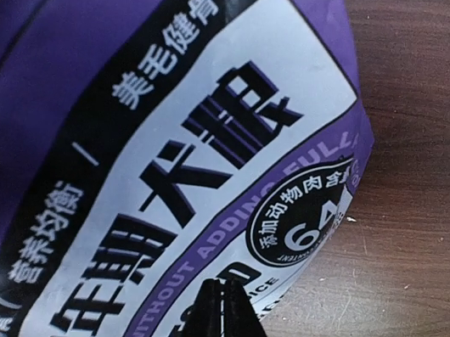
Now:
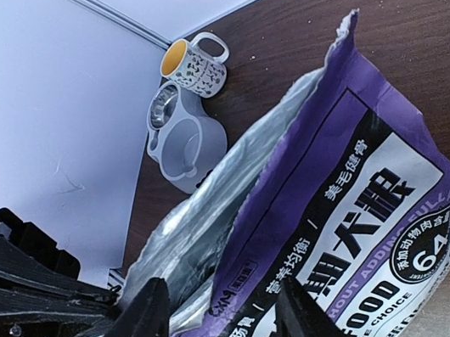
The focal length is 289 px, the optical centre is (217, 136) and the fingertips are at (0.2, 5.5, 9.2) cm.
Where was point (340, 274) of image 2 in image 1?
[160, 252]
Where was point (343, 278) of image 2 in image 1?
[165, 257]
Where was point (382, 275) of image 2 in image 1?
[234, 254]
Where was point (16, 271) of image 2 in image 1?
out of view
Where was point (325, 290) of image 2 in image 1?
[134, 276]
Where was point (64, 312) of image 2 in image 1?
out of view
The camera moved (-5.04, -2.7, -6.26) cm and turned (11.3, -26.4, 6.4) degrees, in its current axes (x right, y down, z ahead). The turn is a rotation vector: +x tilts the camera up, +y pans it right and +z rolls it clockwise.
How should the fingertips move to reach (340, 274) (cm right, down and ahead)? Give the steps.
Match in image 1: (160, 252)
Lens distortion: too large to triangulate
Estimated depth: about 14.8 cm
Right of the camera: about 7.4 cm
Down from the camera: about 8.3 cm
From the fingertips = (right, down, depth) - fingertips = (7.4, 8.3, 14.8) - (0.2, 5.5, 9.2) = (7.2, 2.8, 5.6) cm
Would closing now pinch that exact spot? no
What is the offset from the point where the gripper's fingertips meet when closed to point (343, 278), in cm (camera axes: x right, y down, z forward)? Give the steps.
Match in image 1: (165, 257)
Lens distortion: too large to triangulate
Estimated depth: about 14.9 cm
Right of the camera: about 7.6 cm
Down from the camera: about 8.6 cm
From the fingertips = (right, down, depth) - fingertips = (7.6, 8.6, 14.9) - (0.2, 5.5, 9.2) = (7.4, 3.1, 5.7) cm
Would closing now pinch that exact spot? no
